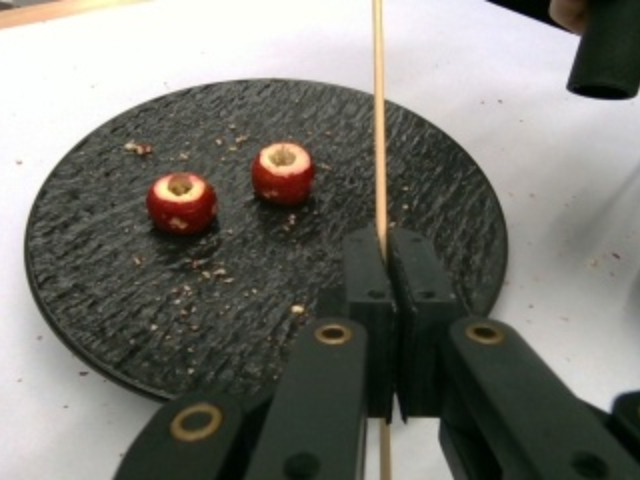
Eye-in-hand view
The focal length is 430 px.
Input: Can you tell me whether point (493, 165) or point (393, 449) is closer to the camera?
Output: point (393, 449)
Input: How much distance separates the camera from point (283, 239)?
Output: 201 millimeters
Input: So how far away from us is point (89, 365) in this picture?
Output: 139 millimeters
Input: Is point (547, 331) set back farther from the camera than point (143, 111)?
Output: nope
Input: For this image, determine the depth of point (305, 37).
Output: 373 millimeters
